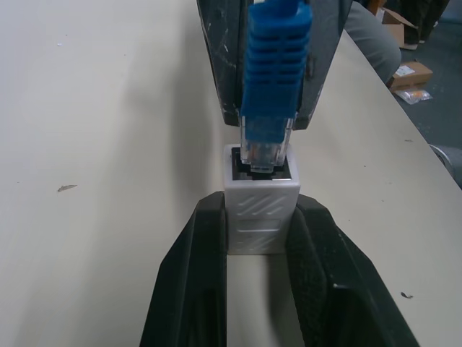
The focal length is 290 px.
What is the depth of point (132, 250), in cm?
10.2
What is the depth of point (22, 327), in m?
0.085
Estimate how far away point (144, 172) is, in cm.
12.6
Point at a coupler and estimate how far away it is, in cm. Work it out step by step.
Pixel: (260, 210)
Endpoints: (225, 199), (297, 199)
Size in the image = 297 - 225 = 72 px
Real size ~ 2.0 cm
Distance = focal length * real size / size in the image = 290 * 2.0 / 72 = 8.1 cm
